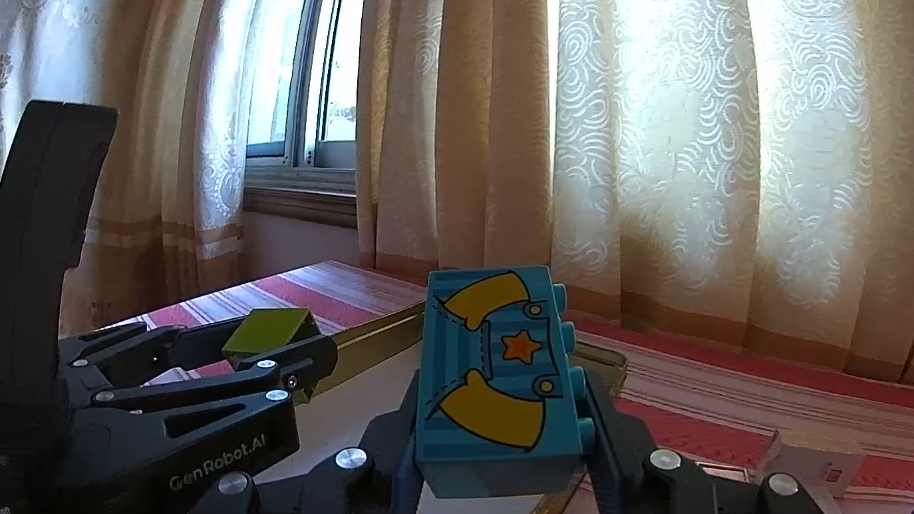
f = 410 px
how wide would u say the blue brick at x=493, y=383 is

4.4 cm.

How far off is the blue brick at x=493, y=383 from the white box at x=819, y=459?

25.6 cm.

